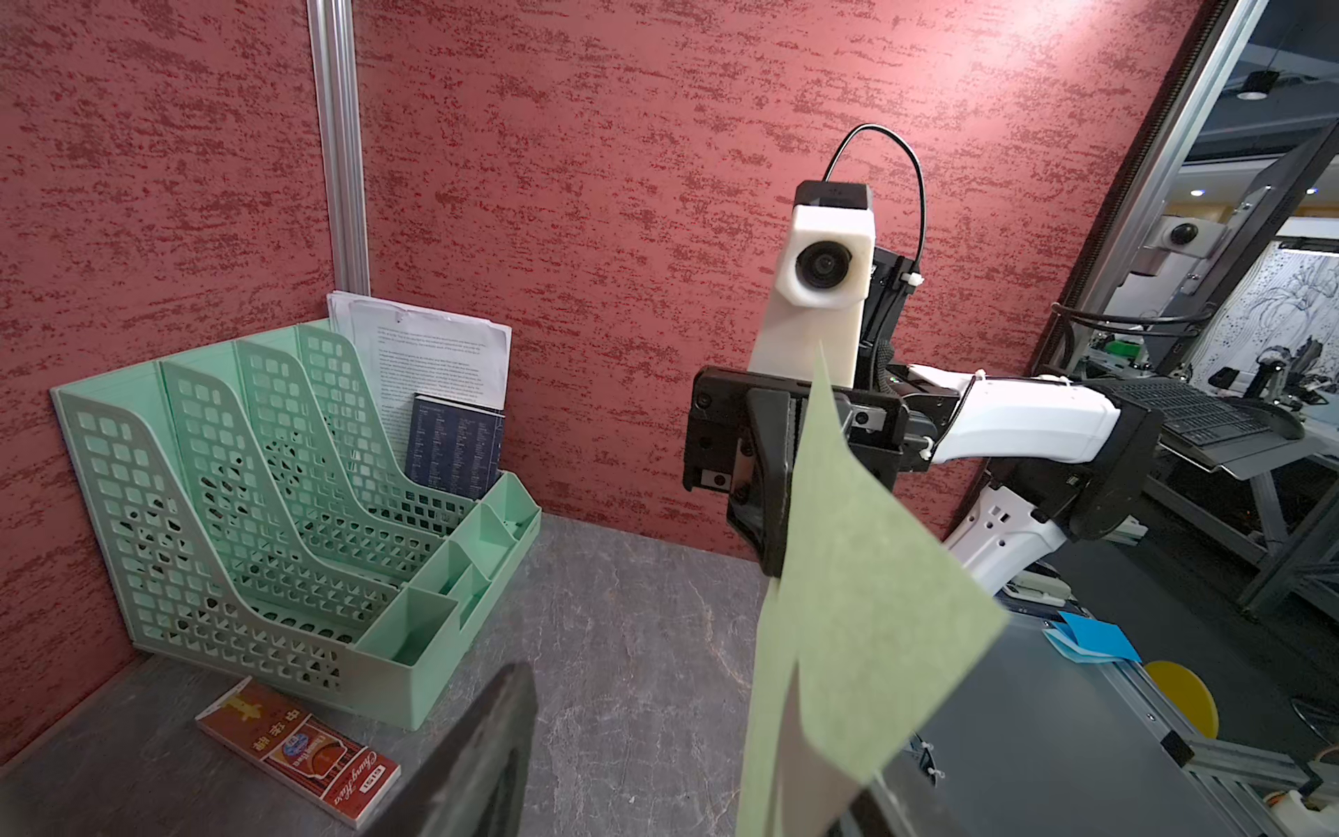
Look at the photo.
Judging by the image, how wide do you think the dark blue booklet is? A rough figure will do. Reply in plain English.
About 13 centimetres across.

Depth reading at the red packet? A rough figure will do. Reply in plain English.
Estimated at 42 centimetres.

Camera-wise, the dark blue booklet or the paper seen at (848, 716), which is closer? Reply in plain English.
The paper sits closer.

